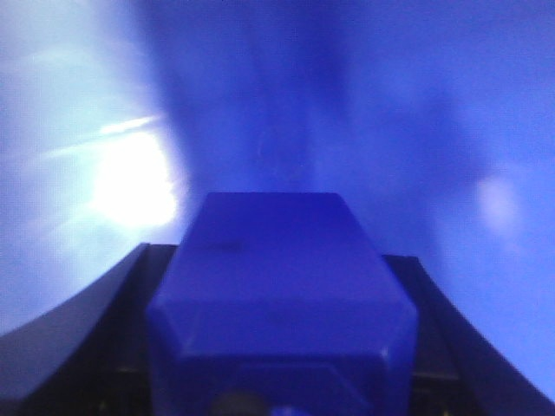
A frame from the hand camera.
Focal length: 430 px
Give an estimate of the distance between the spot at (477, 230) and the spot at (502, 328).
1: 86 millimeters
2: 28 millimeters
3: 49 millimeters
4: 16 millimeters
=> 3: 49 millimeters
is the camera less than 30 millimeters away from the spot at (268, 282)
1: Yes
2: No
=> 2: No
How far is the spot at (362, 263) from where the picture was taken?
1: 145 millimeters
2: 80 millimeters
=> 2: 80 millimeters
The spot at (246, 311) or the spot at (477, 230): which one is nearer the camera?
1: the spot at (246, 311)
2: the spot at (477, 230)
=> 1: the spot at (246, 311)
